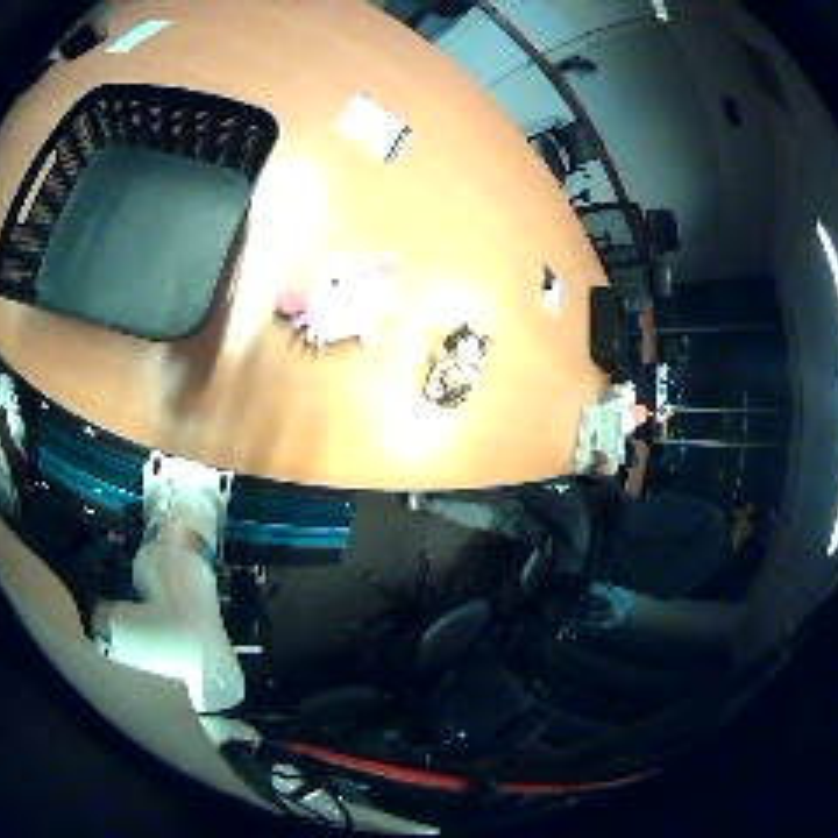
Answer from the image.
Length of the dark patterned toy located at 455,364?
(A) 34 inches (B) 6 inches (C) 20 inches (D) 11 inches
B
how far away is the dark patterned toy located at 455,364 from the camera in this shot
(A) 10 inches (B) 28 inches (C) 20 inches (D) 14 inches
C
what is distance of the pink-and-white toy located at 333,302 to the camera
(A) 6 inches (B) 13 inches
B
I'm curious how wide the dark patterned toy located at 455,364 is.
(A) 2 inches (B) 7 inches (C) 3 inches (D) 5 inches
C
depth of the orange table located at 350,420
(A) 26 inches (B) 10 inches (C) 17 inches (D) 7 inches
C
